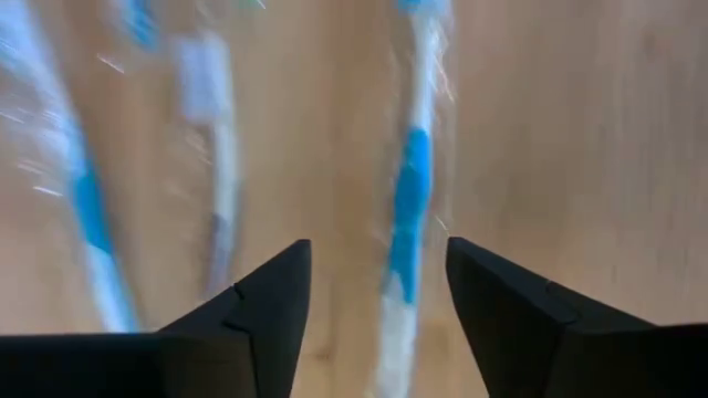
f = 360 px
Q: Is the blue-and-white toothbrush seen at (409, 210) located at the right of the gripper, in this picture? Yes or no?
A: Yes.
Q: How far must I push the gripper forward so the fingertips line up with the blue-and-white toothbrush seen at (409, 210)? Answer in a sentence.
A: To be level with the blue-and-white toothbrush seen at (409, 210), the gripper must still advance 24 mm.
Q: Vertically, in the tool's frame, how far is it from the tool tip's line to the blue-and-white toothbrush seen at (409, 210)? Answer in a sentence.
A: The up/down offset of the blue-and-white toothbrush seen at (409, 210) from the tool axis, in the gripper's frame, is 5 mm up.
